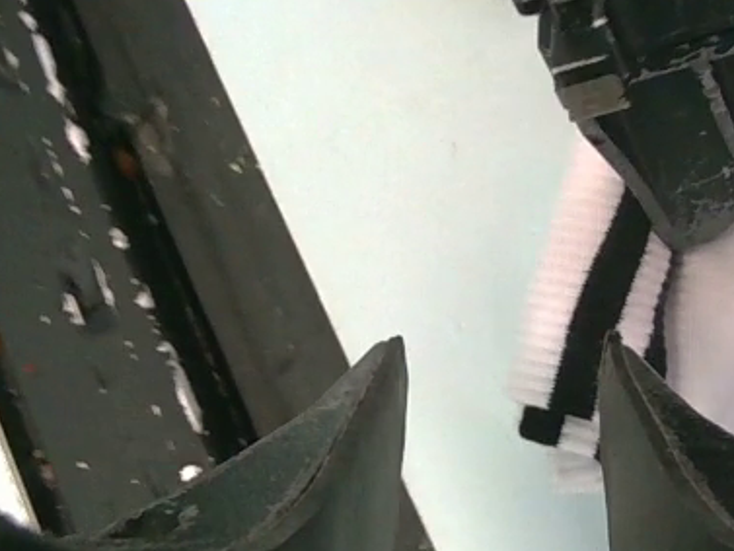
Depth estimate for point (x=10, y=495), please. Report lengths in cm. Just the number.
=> 23.0
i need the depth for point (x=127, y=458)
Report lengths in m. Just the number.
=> 0.227
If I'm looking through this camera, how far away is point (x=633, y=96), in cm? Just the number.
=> 15.4
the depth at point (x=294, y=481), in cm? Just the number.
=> 8.9
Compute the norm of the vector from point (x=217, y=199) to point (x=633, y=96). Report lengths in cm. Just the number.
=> 13.7
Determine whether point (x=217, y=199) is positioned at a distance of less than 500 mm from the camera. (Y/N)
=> Y
